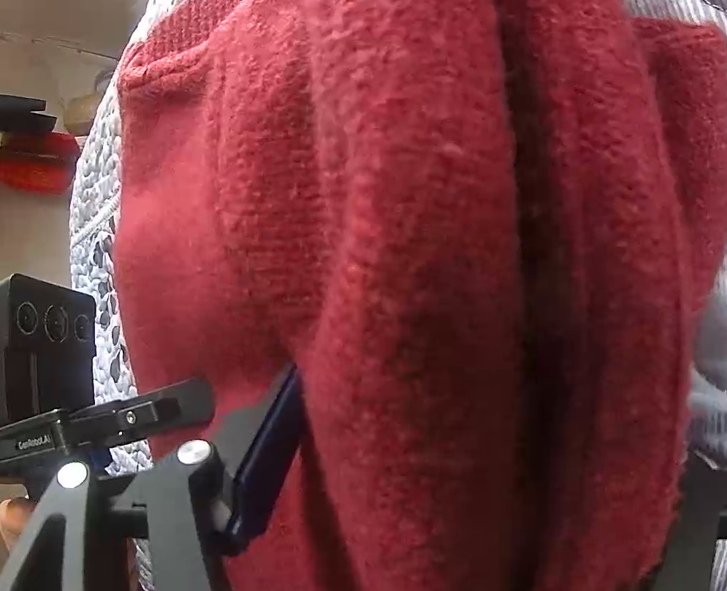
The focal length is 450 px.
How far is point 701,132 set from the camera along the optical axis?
0.238ft

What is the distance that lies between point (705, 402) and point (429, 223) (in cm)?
9.1

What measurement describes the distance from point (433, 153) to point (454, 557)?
74 millimetres

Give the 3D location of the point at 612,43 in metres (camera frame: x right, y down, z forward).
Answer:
(0.042, -0.044, 0.060)

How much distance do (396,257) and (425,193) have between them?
1.1 centimetres

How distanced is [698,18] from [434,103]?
7.4 centimetres

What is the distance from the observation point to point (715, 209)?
0.075 meters

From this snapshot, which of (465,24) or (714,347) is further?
(714,347)

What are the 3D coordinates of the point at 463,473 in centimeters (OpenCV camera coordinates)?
(1.7, 3.2, 7.4)

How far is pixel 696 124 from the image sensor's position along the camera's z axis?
0.073 meters

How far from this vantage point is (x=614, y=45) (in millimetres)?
60

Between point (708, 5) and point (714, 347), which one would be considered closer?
point (708, 5)

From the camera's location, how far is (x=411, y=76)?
0.209 feet

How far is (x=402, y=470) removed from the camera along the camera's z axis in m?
0.077

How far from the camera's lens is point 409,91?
64mm

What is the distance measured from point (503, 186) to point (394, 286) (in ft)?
0.077

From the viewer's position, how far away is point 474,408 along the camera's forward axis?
0.072 metres

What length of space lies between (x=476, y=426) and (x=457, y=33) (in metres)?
0.066

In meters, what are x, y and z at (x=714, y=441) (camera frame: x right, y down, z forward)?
(0.092, 0.043, 0.088)

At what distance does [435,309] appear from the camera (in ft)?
0.230
